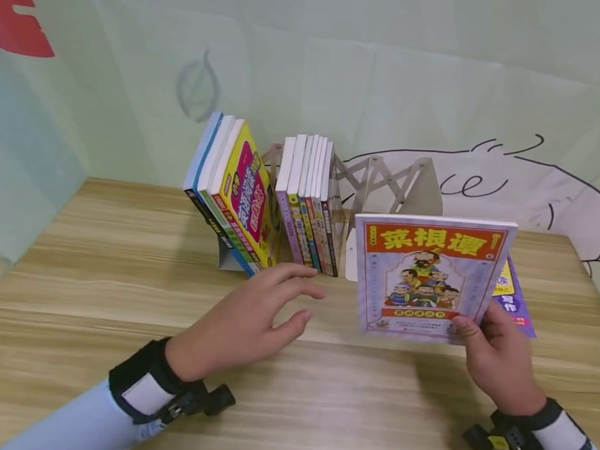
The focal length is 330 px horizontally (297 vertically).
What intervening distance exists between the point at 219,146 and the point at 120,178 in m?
0.324

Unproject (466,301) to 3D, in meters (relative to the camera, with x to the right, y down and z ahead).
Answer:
(0.194, 0.099, 0.372)

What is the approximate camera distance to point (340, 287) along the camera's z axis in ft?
1.853

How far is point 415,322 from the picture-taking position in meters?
0.411

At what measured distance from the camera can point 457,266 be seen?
33.9cm

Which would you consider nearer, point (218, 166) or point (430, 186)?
point (218, 166)

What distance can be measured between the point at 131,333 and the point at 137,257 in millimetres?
147

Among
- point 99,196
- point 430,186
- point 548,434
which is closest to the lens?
point 548,434

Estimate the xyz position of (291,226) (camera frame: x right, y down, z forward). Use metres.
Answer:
(-0.012, 0.002, 0.464)

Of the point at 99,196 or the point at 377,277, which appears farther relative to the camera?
the point at 99,196

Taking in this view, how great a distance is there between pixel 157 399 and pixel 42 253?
402 millimetres

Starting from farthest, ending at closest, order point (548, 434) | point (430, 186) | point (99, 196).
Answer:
point (99, 196) → point (430, 186) → point (548, 434)

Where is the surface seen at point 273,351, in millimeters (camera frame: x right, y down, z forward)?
(-26, 138, 323)

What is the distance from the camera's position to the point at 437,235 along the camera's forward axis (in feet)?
1.047

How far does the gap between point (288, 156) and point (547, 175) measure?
0.465 meters

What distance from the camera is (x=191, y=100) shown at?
1.671ft

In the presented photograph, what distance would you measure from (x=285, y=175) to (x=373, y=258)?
16.6cm

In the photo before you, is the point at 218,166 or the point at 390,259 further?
the point at 218,166

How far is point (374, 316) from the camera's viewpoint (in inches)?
16.38

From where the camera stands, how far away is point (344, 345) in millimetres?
486

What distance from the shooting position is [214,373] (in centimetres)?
44.6

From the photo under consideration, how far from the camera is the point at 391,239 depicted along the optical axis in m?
0.337

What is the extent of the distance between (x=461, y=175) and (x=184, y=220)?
0.510 metres
